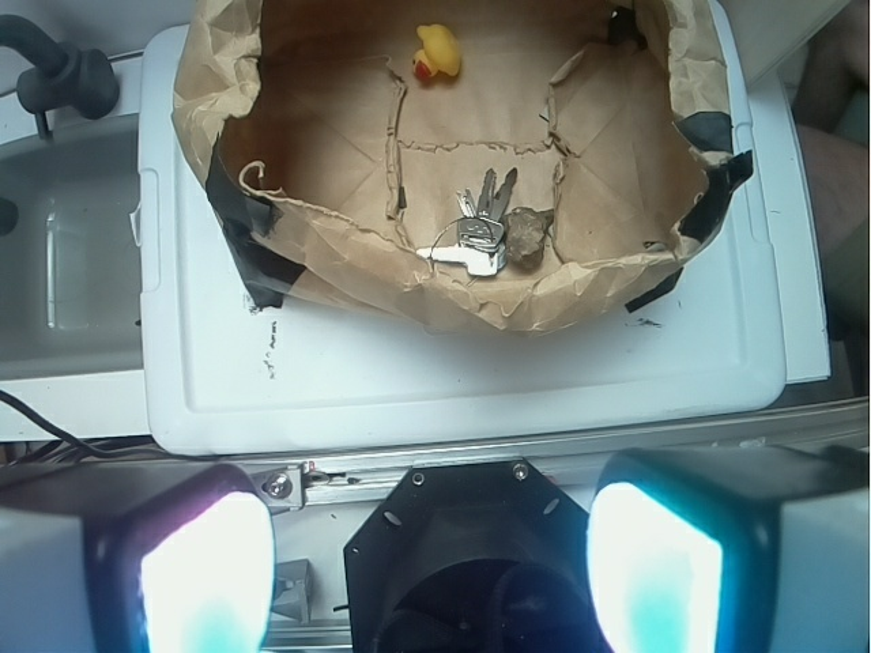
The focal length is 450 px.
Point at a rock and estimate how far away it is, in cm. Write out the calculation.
Location: (526, 234)
Edge pixels: (523, 270), (530, 208)
Size in pixels = √((530 − 523)² + (270 − 208)²) = 62 px
Physical size ≈ 3.8 cm
Distance from the camera = focal length × physical size / size in pixels = 450 × 3.8 / 62 = 27.6 cm
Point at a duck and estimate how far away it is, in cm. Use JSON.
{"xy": [438, 52], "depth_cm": 27.2}
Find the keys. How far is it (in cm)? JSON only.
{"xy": [481, 234], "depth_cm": 28.0}
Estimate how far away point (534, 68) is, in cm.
28.8
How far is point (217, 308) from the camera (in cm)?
28.3
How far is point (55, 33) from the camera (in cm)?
27.8
